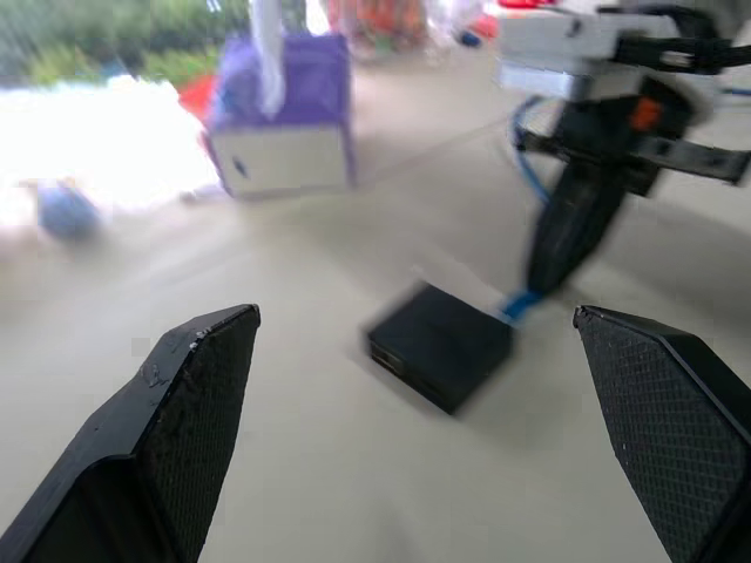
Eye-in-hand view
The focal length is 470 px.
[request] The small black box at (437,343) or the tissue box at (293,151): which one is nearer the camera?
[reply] The small black box.
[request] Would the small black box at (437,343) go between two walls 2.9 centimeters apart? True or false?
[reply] False.
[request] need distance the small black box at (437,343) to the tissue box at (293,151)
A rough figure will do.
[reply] 0.16 meters.
